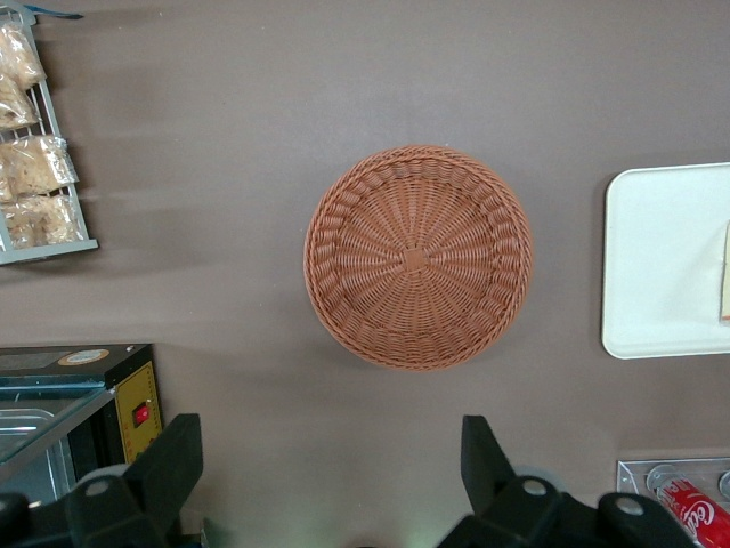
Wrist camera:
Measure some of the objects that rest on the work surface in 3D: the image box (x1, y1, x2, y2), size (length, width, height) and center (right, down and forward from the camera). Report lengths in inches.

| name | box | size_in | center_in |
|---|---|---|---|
| round wicker basket | [305, 145, 532, 371] | [11.2, 11.0, 2.3] | [2.6, -0.7, 23.3] |

